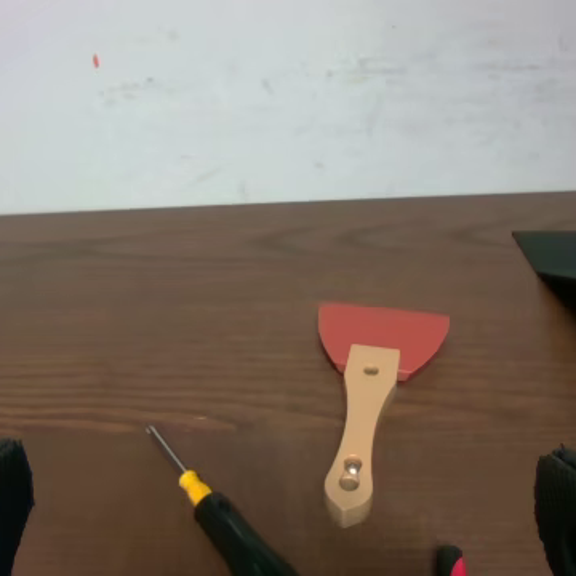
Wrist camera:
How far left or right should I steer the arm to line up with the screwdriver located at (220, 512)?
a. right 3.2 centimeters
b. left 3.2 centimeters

b.

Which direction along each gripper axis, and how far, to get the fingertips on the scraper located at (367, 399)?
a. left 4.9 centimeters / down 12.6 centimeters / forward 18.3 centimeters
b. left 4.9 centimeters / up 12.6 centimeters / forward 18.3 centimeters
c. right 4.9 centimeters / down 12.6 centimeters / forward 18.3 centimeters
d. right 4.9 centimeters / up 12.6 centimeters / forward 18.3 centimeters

c.

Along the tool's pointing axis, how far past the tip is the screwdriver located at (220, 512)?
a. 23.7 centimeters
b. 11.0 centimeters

b.

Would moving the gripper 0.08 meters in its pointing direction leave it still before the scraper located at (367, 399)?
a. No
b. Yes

b.

